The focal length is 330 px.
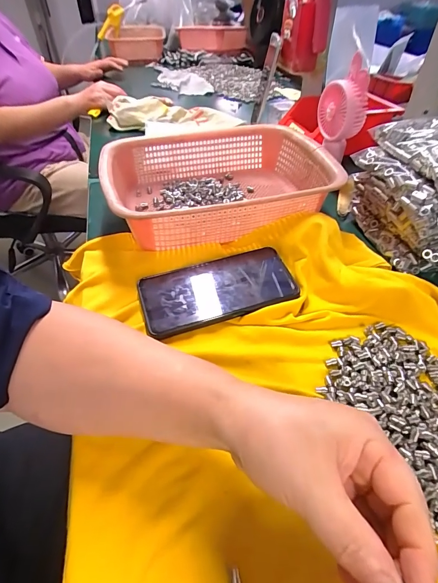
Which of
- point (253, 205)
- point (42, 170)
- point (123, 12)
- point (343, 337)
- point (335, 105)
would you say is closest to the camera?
point (343, 337)

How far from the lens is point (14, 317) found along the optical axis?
0.773 ft

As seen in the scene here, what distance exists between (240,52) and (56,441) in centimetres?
141.4

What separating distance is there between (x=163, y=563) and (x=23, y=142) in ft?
3.364

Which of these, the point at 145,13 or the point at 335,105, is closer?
the point at 335,105

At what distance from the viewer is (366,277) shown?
0.351 m

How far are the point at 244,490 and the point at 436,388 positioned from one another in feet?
0.627

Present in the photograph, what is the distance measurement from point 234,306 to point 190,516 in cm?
18.1

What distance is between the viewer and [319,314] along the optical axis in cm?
34.0

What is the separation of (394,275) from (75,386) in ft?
1.055

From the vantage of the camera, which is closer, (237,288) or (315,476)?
(315,476)

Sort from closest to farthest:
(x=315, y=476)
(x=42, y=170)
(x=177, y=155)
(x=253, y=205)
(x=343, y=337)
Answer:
(x=315, y=476), (x=343, y=337), (x=253, y=205), (x=177, y=155), (x=42, y=170)

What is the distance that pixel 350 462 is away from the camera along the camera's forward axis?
0.163 meters

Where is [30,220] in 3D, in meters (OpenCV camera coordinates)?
(-0.623, -0.233, 1.089)

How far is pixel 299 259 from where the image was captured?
0.375m

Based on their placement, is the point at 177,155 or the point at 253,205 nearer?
the point at 253,205

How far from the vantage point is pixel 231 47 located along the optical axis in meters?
1.262

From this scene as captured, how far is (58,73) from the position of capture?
1145 millimetres

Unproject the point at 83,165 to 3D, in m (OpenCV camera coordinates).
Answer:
(-0.439, -0.409, 1.073)

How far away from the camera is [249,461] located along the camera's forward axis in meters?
0.176

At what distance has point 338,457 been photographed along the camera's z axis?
16.2cm

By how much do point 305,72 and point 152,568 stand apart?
0.736 metres

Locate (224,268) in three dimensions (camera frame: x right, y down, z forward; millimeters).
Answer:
(6, -26, 373)
